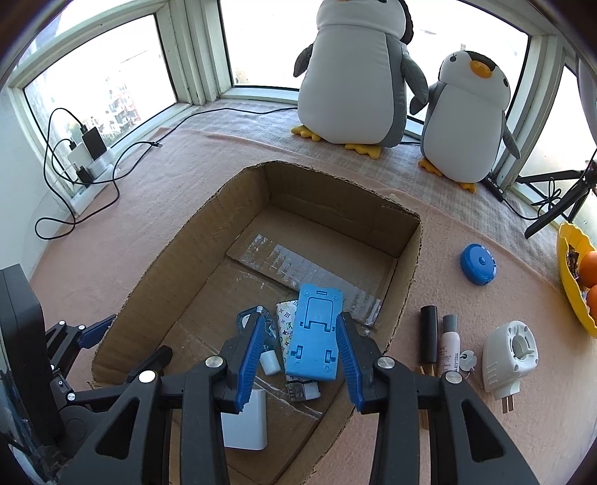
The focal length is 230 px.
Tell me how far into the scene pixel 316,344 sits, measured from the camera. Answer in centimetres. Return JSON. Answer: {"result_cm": 16.2}
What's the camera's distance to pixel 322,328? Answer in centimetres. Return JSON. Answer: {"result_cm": 17.0}
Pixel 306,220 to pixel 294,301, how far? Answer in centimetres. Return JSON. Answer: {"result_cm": 9.4}
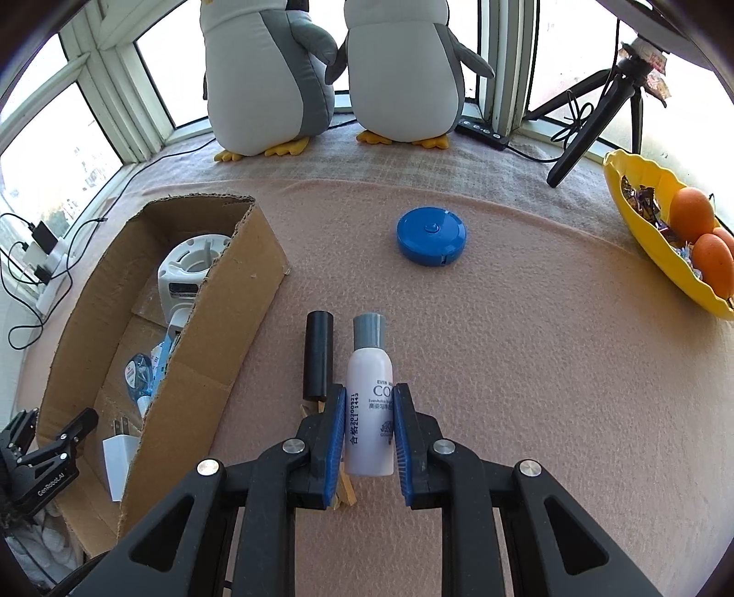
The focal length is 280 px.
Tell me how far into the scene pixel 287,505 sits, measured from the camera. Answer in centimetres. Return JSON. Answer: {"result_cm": 5.8}
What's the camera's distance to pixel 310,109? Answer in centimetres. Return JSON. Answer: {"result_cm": 25.6}
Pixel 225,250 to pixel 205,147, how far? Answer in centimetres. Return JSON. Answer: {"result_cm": 41.4}
